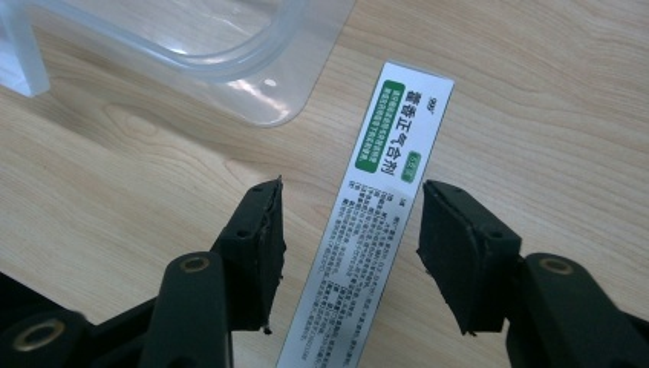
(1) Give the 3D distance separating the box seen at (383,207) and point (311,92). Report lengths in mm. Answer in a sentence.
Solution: The vector from the box seen at (383,207) to point (311,92) has a length of 127 mm.
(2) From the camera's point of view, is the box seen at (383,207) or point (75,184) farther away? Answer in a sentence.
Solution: Ranking point (75,184) and the box seen at (383,207) by depth, the farther comes out as point (75,184).
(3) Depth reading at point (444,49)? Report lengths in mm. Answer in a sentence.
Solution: Point (444,49) has a depth from the camera of 222 mm.
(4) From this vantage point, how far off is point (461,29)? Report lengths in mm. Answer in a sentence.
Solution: From where the picture was taken, point (461,29) is about 222 mm away.
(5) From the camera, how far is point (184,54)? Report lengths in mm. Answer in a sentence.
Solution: The z-distance from the camera to point (184,54) is 233 mm.
